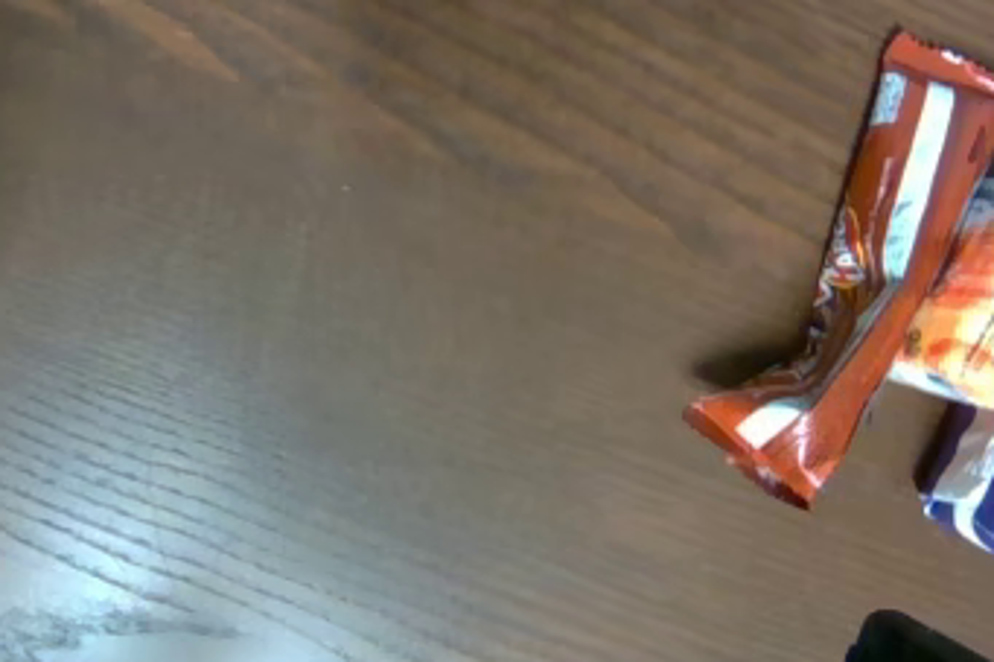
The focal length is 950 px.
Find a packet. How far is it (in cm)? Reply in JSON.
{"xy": [776, 424], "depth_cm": 31.6}
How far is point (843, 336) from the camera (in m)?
0.328
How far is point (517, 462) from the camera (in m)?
0.346
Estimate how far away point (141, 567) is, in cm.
34.1
